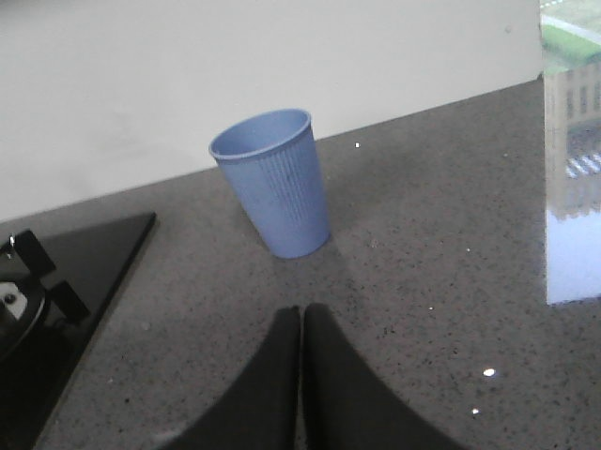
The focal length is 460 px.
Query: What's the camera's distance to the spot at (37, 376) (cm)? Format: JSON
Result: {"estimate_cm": 33.7}
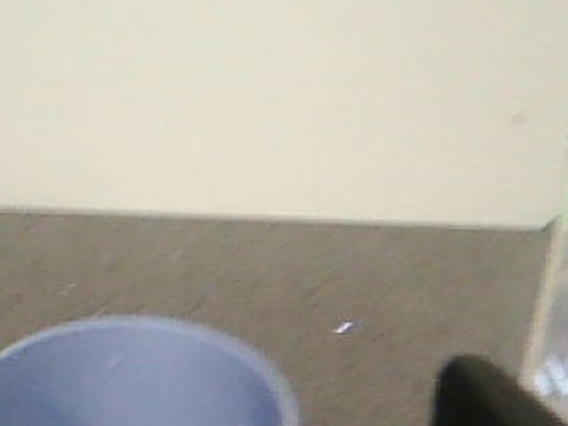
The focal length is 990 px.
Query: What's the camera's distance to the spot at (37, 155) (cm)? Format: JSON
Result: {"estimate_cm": 57.9}
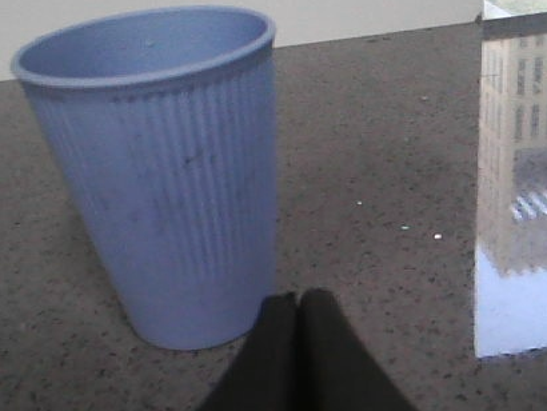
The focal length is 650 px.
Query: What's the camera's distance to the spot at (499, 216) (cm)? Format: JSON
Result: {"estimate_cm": 29.0}
